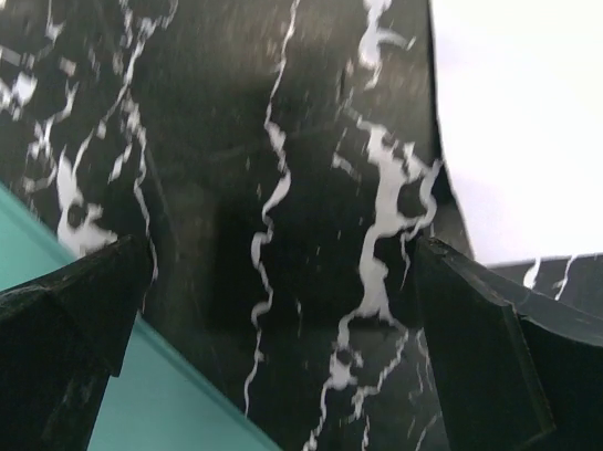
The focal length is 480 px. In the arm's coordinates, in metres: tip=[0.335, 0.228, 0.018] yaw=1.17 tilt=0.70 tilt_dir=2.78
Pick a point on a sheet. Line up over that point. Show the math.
Sheet: at (602, 42)
Going straight down, the gripper lands at: (277, 243)
Gap right in the image: about 0.096 m
Gap up in the image: about 0.061 m
Image right, in the arm's axes = (cos(yaw), sin(yaw)) = (cos(1.17), sin(1.17)) = (0.390, 0.921)
Image up, in the arm's axes = (-sin(yaw), cos(yaw)) = (-0.921, 0.390)
Move = gap right * image right + gap up * image up = 0.096 * (0.390, 0.921) + 0.061 * (-0.921, 0.390) = (-0.019, 0.112) m
New position = tip + move = (0.335, 0.228) + (-0.019, 0.112) = (0.316, 0.340) m
Distance to move = sqrt((-0.019)^2 + 0.112^2) = 0.114 m
Lined up before moving (within 0.02 m)? 0.114 >= 0.02, so no
